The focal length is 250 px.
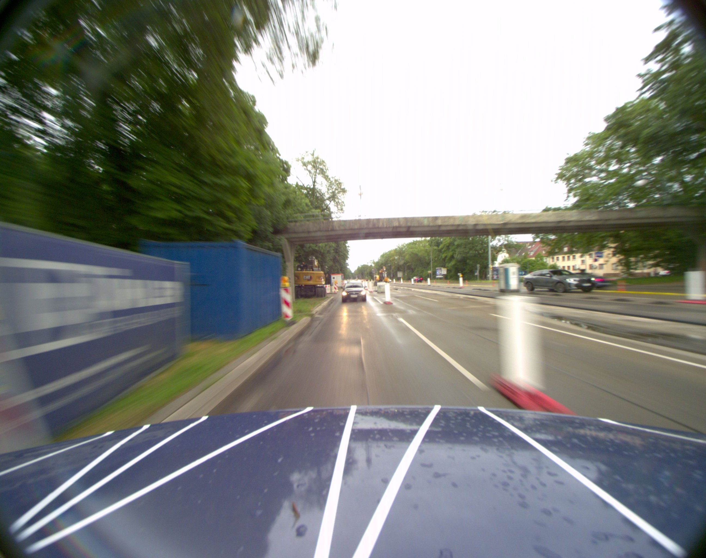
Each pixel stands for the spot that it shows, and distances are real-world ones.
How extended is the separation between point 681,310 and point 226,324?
14717 mm

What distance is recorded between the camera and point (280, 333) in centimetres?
741

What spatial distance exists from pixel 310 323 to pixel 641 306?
13424 mm

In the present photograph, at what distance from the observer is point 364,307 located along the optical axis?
1459 cm

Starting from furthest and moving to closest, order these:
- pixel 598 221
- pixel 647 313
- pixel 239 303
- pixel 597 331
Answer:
pixel 598 221, pixel 647 313, pixel 597 331, pixel 239 303

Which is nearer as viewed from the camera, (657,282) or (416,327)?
(416,327)

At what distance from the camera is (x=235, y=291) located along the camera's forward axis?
5701mm

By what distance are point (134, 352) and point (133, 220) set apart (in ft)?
25.9

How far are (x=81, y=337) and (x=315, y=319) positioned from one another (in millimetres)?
8278

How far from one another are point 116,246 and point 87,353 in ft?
26.3

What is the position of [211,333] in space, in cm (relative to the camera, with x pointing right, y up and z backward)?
(-333, -120, -578)

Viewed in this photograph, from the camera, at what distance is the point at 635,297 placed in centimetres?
1316

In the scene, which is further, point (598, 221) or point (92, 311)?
point (598, 221)

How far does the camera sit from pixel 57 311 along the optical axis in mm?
2260

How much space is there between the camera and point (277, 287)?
8.42 metres

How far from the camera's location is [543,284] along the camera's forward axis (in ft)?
60.9

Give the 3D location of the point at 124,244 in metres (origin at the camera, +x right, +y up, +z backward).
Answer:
(-7.69, 1.24, -8.30)

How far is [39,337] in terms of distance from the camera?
6.85 feet

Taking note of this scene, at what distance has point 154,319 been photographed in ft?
12.8

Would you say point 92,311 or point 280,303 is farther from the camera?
point 280,303

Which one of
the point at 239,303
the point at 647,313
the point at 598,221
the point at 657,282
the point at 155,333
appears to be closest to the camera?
the point at 155,333

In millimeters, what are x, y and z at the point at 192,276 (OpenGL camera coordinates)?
(-3749, 125, -5728)

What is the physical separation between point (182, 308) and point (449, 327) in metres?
7.25
